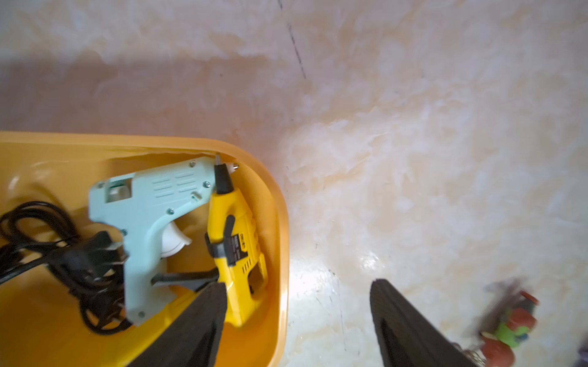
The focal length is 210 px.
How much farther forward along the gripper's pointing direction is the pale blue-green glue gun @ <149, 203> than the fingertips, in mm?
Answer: 69 millimetres
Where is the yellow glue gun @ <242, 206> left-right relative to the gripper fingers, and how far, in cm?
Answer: left: 4.2 centimetres
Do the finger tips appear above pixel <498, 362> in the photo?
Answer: yes
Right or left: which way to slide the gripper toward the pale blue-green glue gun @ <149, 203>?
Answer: left
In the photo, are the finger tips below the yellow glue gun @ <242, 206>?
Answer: yes
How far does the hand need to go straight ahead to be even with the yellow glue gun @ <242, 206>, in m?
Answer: 0.072 metres
